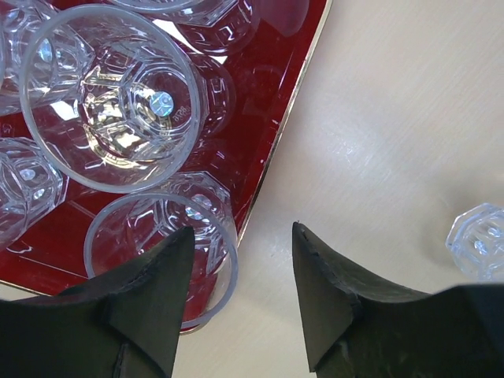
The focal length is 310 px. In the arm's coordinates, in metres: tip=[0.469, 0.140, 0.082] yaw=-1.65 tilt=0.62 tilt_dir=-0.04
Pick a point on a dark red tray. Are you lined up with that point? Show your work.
Dark red tray: at (266, 71)
Where the gripper would land, going straight down: (247, 206)
Gap right in the picture ≈ 0.012 m
Gap up in the picture ≈ 0.076 m
Picture right, in the arm's axes = (cos(yaw), sin(yaw)) = (cos(-1.65), sin(-1.65)) = (-0.079, -0.997)
Picture up, in the arm's axes = (-sin(yaw), cos(yaw)) = (0.997, -0.079)
Move = gap right × picture right + gap up × picture up = 0.012 × (-0.079, -0.997) + 0.076 × (0.997, -0.079) = (0.075, -0.018) m
Target = tip + move = (0.469, 0.140) + (0.075, -0.018) = (0.544, 0.122) m
Length of the move = √(0.075² + (-0.018)²) = 0.077 m
Lined up (within 0.02 m)? 0.077 ≥ 0.02, so no
